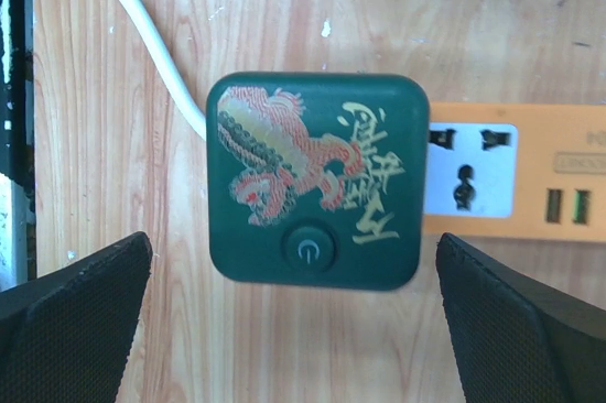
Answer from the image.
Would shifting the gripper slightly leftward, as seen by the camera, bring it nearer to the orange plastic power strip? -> no
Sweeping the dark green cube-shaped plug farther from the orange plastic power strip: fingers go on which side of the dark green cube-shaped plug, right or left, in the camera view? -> right
